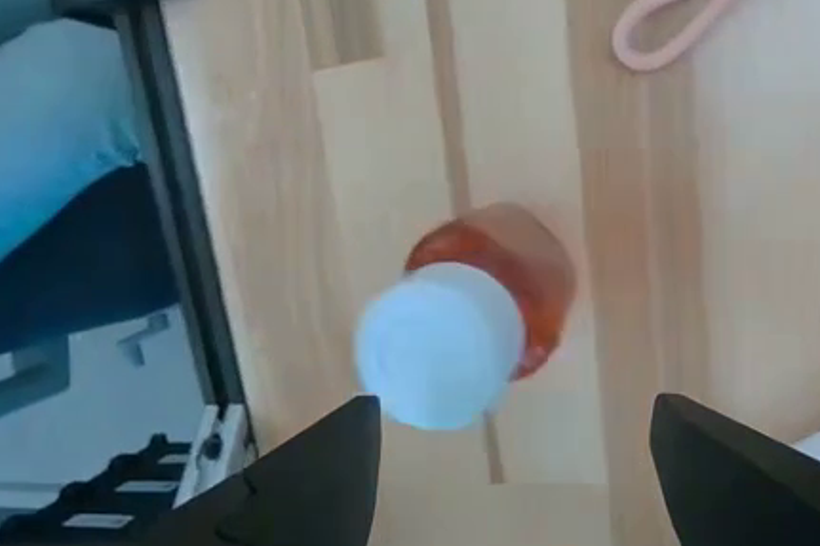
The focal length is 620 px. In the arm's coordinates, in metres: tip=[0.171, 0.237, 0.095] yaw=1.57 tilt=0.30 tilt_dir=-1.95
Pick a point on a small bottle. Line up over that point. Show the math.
Small bottle: pixel (459, 333)
Where the gripper would land: (576, 291)
Error right in the image ≈ -0.015 m
Error up in the image ≈ 0.009 m, after correcting for the viewing angle (in raw pixels, the point is below the landing spot)
Image right, in the arm's axes = (cos(yaw), sin(yaw)) = (cos(1.57), sin(1.57)) = (0.001, 1.000)
Image up, in the arm's axes = (-sin(yaw), cos(yaw)) = (-1.000, 0.001)
Move = error right × image right + error up × image up = -0.015 × (0.001, 1.000) + 0.009 × (-1.000, 0.001) = (-0.009, -0.015) m
Target = tip + move = (0.171, 0.237) + (-0.009, -0.015) = (0.162, 0.222) m
Length of the move = √((-0.009)² + (-0.015)²) = 0.017 m
Lined up before the move (within 0.02 m)? 0.017 < 0.02, so yes
